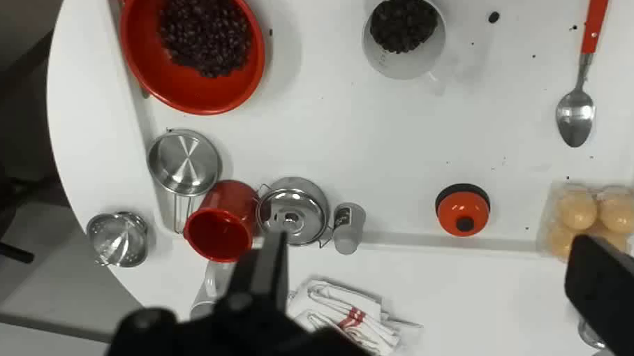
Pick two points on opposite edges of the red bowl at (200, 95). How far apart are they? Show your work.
Real span ≈ 16.9 cm
Opposite edges: (126, 3), (259, 79)
Span in pixels = √((259 - 126)² + (79 - 3)²) = 153 px
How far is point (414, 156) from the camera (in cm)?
66.7
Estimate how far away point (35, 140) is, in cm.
176.4
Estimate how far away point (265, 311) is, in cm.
11.3
